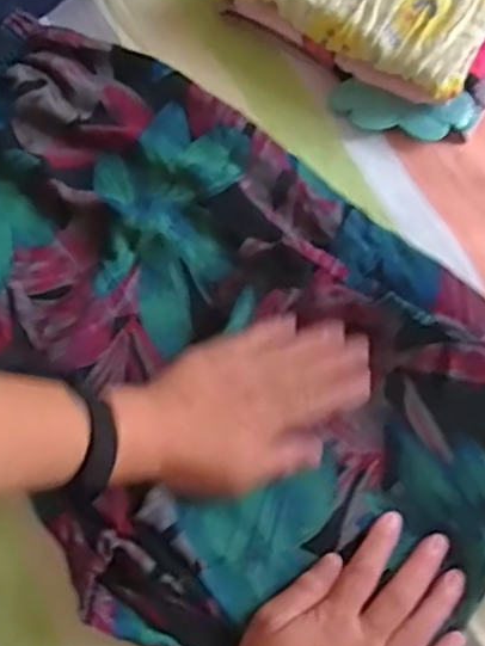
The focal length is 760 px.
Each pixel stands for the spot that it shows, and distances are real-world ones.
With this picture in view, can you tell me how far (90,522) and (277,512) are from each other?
0.13m

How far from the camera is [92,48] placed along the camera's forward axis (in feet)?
1.93

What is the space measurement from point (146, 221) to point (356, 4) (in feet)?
0.74

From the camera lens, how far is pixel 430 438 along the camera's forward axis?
534 mm

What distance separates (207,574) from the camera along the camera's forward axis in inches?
19.87

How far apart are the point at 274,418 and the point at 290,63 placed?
1.028 ft

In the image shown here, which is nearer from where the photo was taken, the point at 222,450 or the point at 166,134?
the point at 222,450

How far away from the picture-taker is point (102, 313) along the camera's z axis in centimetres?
55.3

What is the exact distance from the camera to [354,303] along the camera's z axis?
55.1 centimetres

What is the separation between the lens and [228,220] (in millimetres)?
572

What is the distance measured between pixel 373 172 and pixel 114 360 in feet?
0.81

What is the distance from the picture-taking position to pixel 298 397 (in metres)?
0.54

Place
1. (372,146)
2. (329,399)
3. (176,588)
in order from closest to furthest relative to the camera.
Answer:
(176,588)
(329,399)
(372,146)

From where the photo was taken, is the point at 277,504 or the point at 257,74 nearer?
the point at 277,504

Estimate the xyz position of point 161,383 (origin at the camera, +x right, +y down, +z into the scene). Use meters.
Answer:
(-0.056, 0.042, 0.517)

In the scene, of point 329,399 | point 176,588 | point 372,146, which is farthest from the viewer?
point 372,146

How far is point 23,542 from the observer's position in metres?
0.51

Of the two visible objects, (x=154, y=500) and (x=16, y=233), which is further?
(x=16, y=233)

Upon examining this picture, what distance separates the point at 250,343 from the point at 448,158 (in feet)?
0.72

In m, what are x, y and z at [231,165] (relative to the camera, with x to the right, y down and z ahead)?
(-0.009, -0.121, 0.584)

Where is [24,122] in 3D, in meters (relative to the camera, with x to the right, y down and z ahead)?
(-0.168, -0.154, 0.577)

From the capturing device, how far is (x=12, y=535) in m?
0.51

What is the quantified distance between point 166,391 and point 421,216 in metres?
0.24
